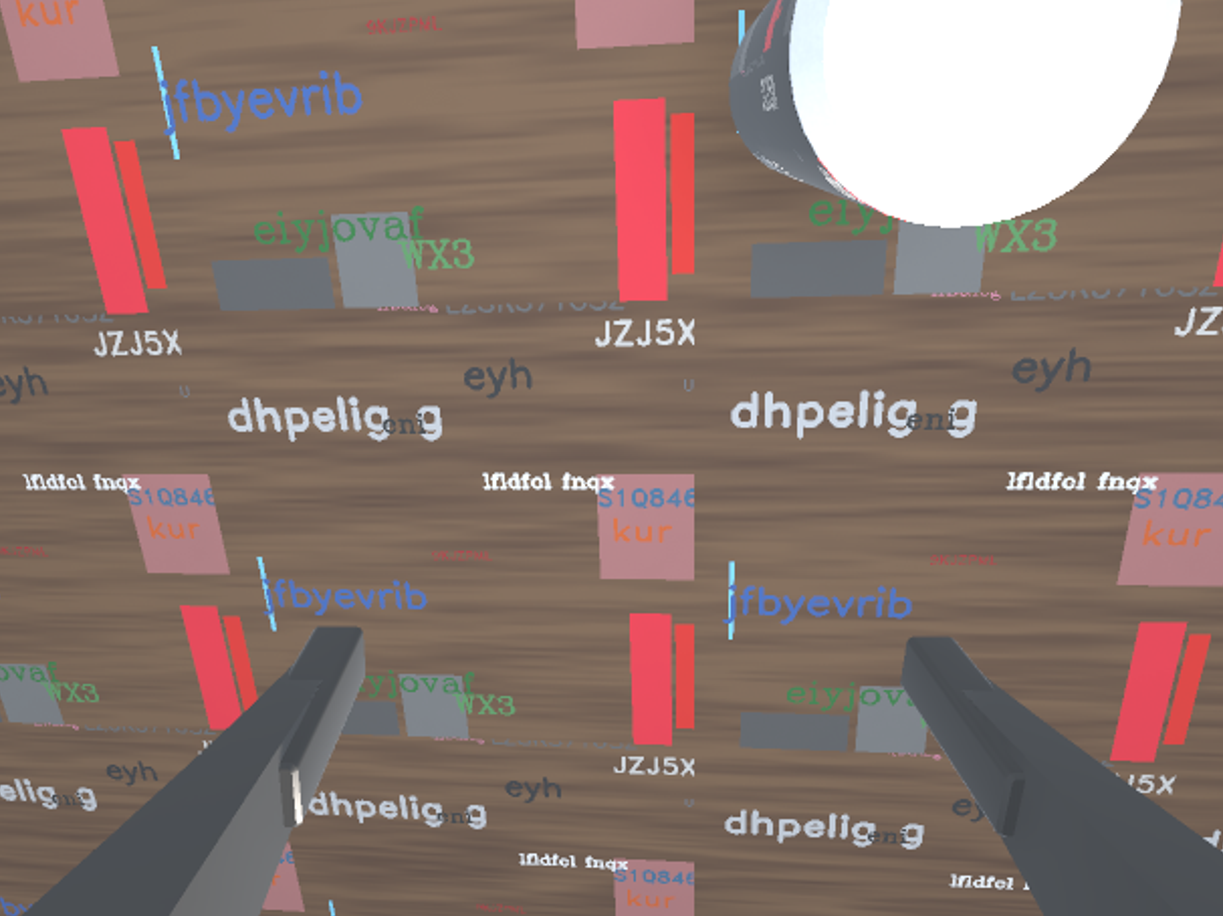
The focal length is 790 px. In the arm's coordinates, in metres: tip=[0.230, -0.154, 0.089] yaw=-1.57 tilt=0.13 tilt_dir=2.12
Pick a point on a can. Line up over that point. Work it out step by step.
Can: pixel (965, 39)
Where the gripper would land: (654, 355)
Gap right in the picture ≈ 0.040 m
Gap up in the picture ≈ 0.085 m
Picture right, in the arm's axes = (cos(yaw), sin(yaw)) = (cos(-1.57), sin(-1.57)) = (0.001, -1.000)
Picture up, in the arm's axes = (-sin(yaw), cos(yaw)) = (1.000, 0.001)
Move = gap right * picture right + gap up * picture up = 0.040 * (0.001, -1.000) + 0.085 * (1.000, 0.001) = (0.085, -0.040) m
Goal = tip + move = (0.230, -0.154) + (0.085, -0.040) = (0.315, -0.194) m
Distance to move = sqrt(0.085^2 + (-0.040)^2) = 0.094 m
Lined up already (within 0.02 m)? 0.094 >= 0.02, so no
